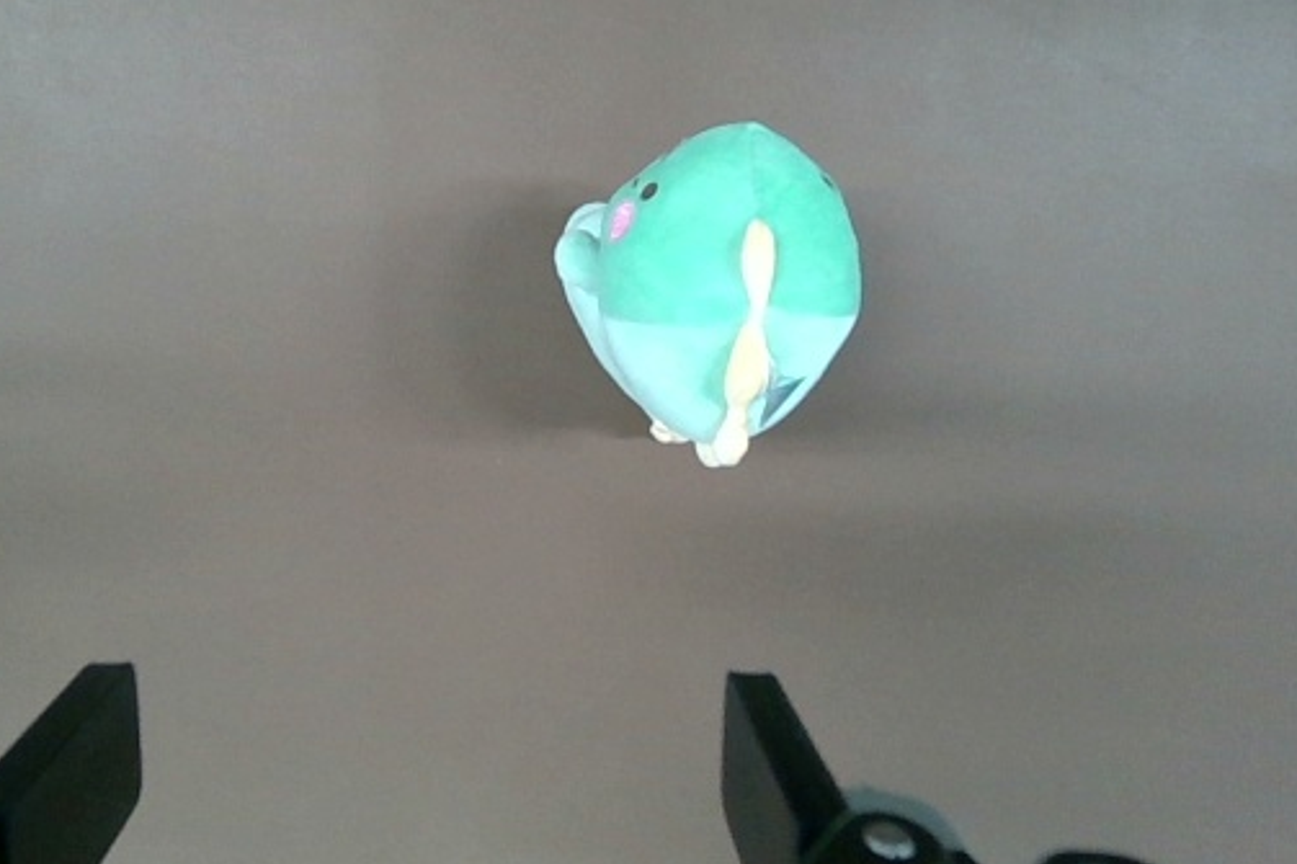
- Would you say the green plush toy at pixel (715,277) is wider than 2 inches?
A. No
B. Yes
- B
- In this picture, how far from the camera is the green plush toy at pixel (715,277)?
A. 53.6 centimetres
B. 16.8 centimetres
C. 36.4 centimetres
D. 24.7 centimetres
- C
